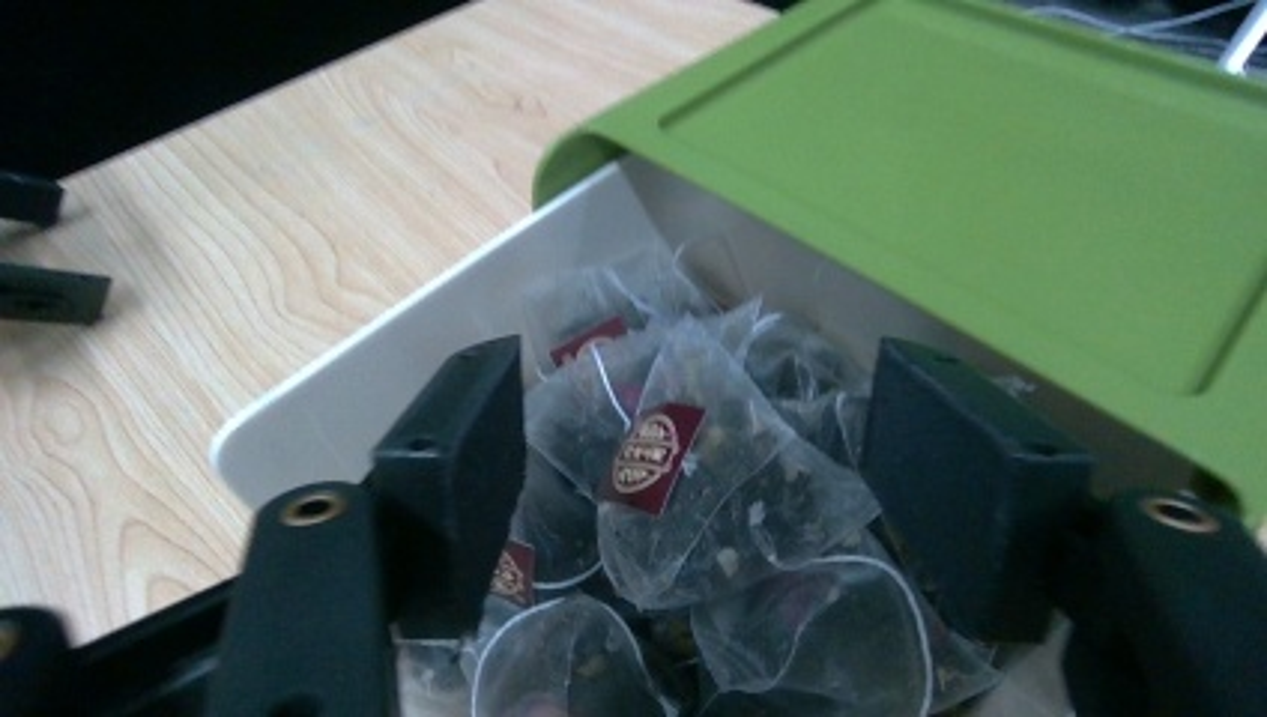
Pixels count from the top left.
The breadth of the red tag near column 640, row 485 is about 1.1 cm.
Judging from the image, the red tag near column 640, row 485 is about 2.0 cm long.
